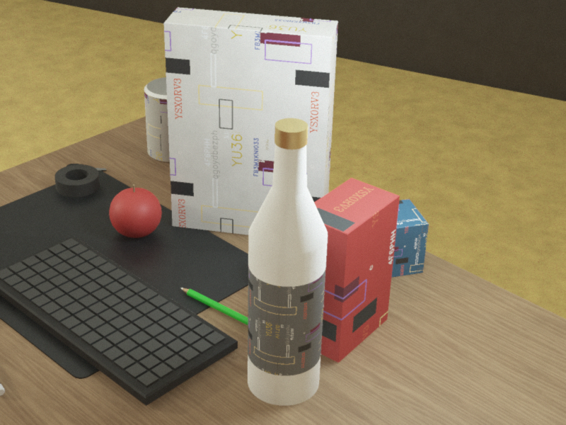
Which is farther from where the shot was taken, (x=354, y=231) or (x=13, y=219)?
(x=13, y=219)

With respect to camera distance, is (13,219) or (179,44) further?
(13,219)

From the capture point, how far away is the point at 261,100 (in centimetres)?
115.5

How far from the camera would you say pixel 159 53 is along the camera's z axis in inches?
162.99

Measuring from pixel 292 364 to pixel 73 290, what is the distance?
30.7 cm

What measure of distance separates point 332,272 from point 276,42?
0.293m

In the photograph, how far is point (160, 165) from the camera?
1.421 metres

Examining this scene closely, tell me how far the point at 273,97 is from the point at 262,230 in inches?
11.70

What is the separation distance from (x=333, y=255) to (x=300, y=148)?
163 millimetres

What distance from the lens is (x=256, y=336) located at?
37.59 inches

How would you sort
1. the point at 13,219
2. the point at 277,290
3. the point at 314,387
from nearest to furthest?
1. the point at 277,290
2. the point at 314,387
3. the point at 13,219

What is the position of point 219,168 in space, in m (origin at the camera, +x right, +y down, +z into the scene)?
(-0.080, -0.055, 1.214)

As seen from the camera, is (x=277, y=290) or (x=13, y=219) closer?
(x=277, y=290)

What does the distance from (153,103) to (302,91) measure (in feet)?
1.046

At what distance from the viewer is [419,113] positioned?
3679 mm

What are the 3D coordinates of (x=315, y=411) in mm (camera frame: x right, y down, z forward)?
(33, 204, 978)

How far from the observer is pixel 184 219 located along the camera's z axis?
1263mm

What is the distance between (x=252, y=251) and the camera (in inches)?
35.82

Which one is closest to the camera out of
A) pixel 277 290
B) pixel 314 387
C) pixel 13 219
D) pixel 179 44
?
pixel 277 290

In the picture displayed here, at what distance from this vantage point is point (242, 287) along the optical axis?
3.798 ft

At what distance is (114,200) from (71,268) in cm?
11.6

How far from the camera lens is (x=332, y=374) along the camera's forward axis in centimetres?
102.8

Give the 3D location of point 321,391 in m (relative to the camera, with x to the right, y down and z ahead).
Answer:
(0.041, 0.188, 1.004)
